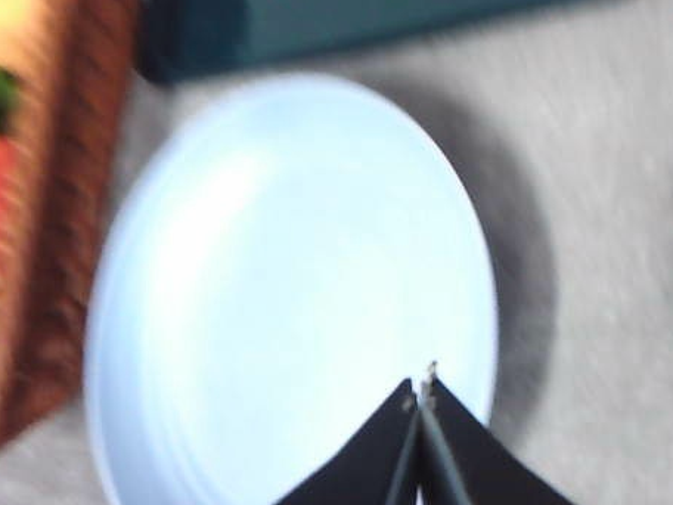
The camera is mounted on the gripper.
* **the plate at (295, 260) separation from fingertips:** 0.167 m
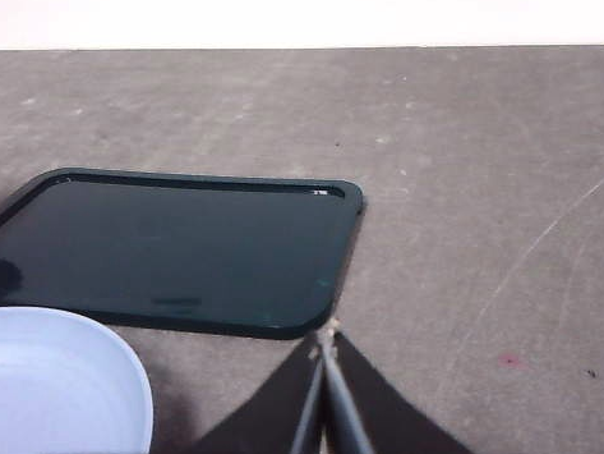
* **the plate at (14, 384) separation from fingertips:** 0.238 m
